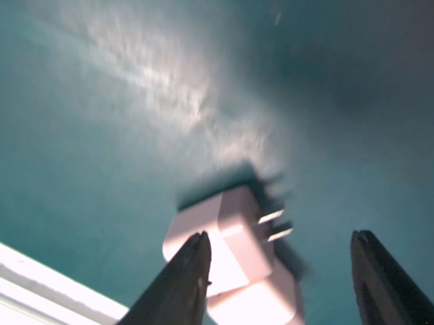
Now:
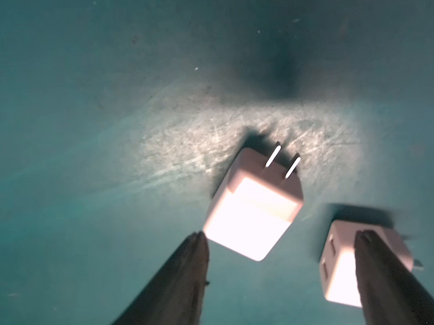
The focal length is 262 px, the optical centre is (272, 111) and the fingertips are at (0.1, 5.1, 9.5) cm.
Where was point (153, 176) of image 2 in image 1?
[138, 69]
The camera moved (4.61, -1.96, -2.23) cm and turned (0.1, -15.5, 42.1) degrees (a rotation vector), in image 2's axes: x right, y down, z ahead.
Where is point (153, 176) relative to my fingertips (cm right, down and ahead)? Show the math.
Match in image 1: (138, 69)
Lens distortion: small
With the camera's turn undone = (138, 69) rotated by (-0.1, 15.5, -42.1) degrees = (219, 141)
Parallax in x = 219 - 153 = 66 px
Pixels from centre = 219 - 272 = -53 px
Depth = (focal length * move right - pixels from centre * move ahead) / parallax = (262 * 4.61 - (-53) * (-2.23)) / 66 = (1207.82 - 118.19) / 66 = 1089.63 / 66 = 16.5 cm
Right of the camera: about -7.5 cm
Down from the camera: about 3.8 cm
Offset = (right, down, depth) - fingertips = (-7.5, 3.8, 16.5) - (0.1, 5.1, 9.5) = (-7.6, -1.3, 7.0) cm
Between the fingers? no
